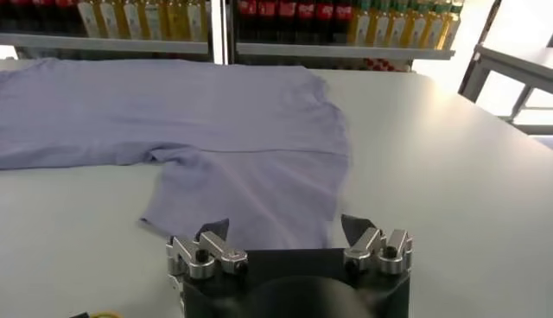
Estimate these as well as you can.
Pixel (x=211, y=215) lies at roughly 25.2 centimeters from the camera.
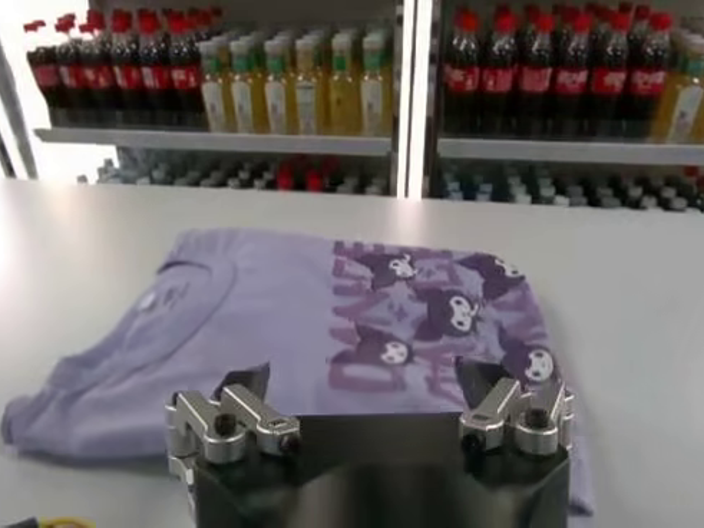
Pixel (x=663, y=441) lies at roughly 25.4 centimeters from the camera.
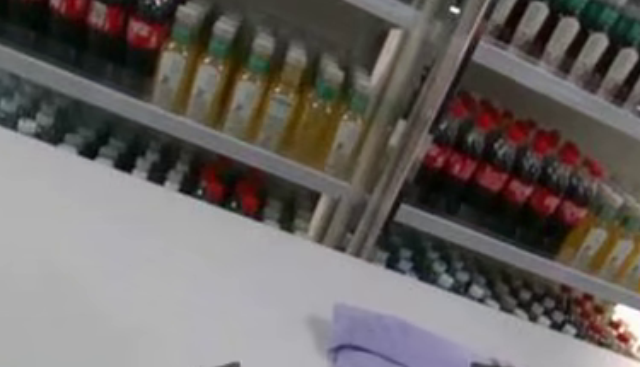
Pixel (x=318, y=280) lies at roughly 55.8 centimeters from the camera.
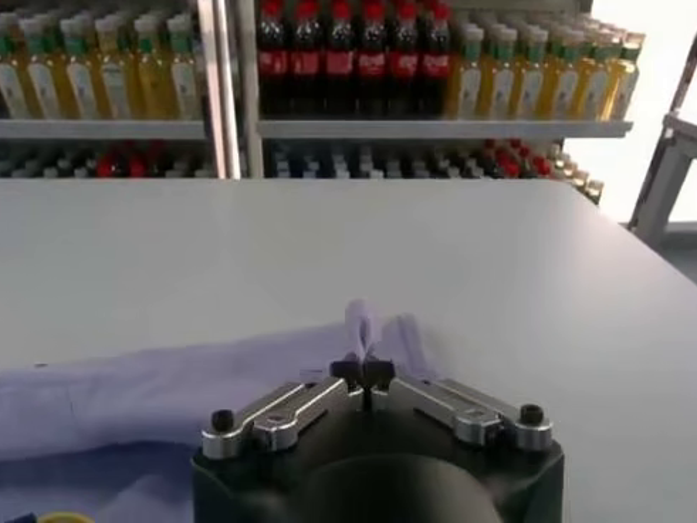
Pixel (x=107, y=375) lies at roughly 27.7 centimeters from the camera.
